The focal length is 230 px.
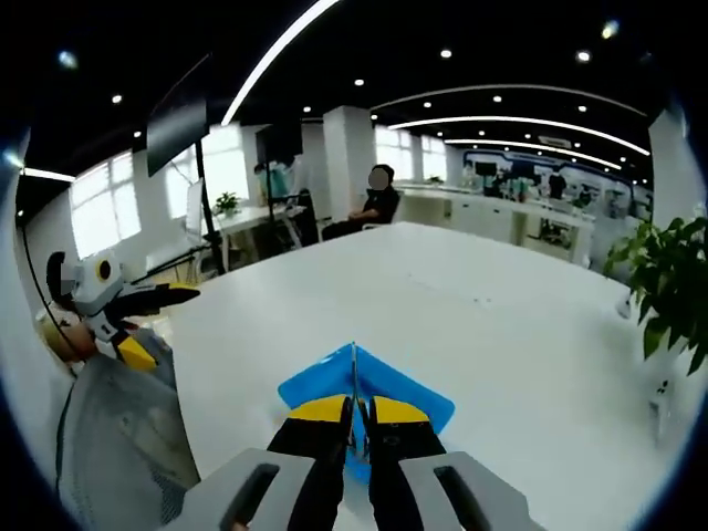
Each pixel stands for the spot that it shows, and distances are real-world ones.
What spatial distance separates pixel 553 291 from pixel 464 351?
400 millimetres

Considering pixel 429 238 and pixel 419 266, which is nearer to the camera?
pixel 419 266

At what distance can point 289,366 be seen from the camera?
345 mm

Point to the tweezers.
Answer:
[355, 383]

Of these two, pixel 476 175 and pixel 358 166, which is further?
pixel 476 175

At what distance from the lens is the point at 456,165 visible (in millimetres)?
5544

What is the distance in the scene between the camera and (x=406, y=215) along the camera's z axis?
3187 mm

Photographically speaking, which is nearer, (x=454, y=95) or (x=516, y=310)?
(x=516, y=310)

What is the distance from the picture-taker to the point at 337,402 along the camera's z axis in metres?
0.094

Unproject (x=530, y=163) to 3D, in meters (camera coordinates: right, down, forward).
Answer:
(3.739, -2.588, 3.513)

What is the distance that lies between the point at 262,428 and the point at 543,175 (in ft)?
18.530

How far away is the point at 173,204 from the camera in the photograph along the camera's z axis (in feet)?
9.472

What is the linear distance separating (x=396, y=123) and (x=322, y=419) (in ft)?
19.756

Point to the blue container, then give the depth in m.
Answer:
[381,387], 0.283 m

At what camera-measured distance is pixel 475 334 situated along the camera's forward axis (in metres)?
0.379

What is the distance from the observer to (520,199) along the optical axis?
12.772 ft

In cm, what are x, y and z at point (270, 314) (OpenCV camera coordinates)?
(-19.0, 7.0, 48.6)

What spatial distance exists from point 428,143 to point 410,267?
6.542 metres

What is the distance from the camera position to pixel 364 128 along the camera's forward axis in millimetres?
3578
